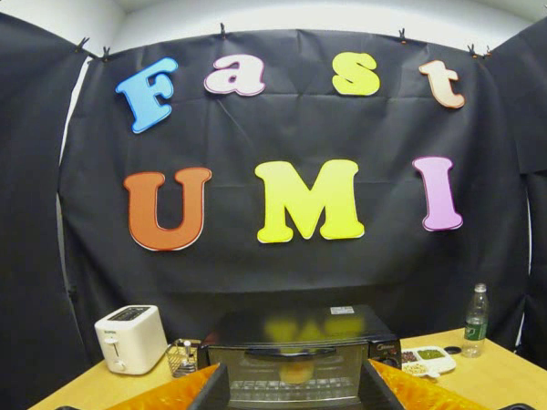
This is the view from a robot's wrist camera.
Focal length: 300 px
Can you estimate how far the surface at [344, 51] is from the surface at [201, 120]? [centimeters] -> about 66.6 centimeters
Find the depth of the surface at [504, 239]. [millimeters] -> about 810 millimeters
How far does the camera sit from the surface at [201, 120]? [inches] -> about 39.3 inches
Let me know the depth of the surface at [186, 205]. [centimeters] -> about 93.8 centimeters
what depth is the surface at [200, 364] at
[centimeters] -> about 40.0 centimeters
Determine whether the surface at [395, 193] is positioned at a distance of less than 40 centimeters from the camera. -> no
